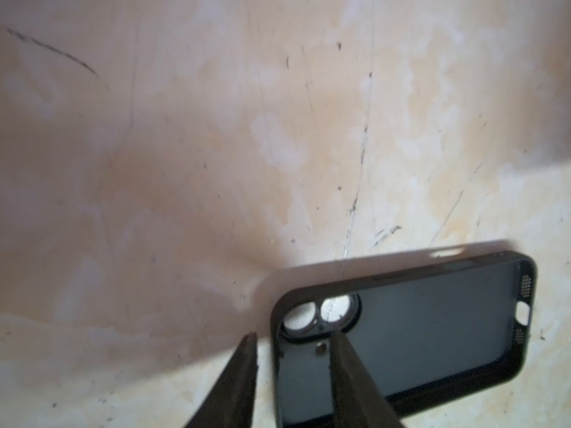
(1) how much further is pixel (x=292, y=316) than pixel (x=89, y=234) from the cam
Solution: 2.3 centimetres
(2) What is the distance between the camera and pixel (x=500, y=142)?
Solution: 12.1 centimetres
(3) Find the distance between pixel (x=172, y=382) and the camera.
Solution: 10.3 centimetres
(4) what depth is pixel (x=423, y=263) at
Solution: 12.2 centimetres
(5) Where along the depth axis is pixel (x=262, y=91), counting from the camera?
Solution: 9.3 centimetres
